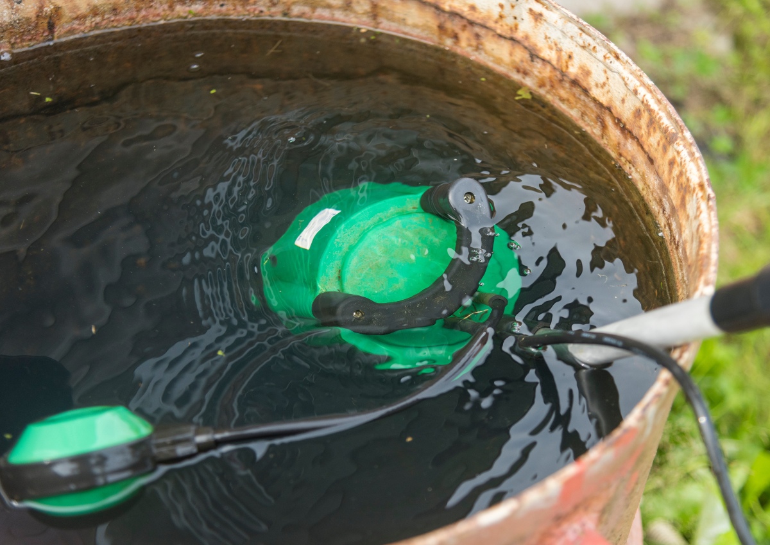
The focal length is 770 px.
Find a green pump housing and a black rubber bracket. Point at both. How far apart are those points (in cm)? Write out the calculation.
Green pump housing: at (378, 268), depth: about 52.0 cm
Black rubber bracket: at (444, 287), depth: about 48.6 cm
Gap across the image: about 4.3 cm
Depth gap = 52.0 - 48.6 = 3.4 cm
Distance = sqrt(gap across the image^2 + depth gap^2) = sqrt(4.3^2 + 3.4^2) = 5.5 cm
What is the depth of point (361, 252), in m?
0.525
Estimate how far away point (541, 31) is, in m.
0.516
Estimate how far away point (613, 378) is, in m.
0.442
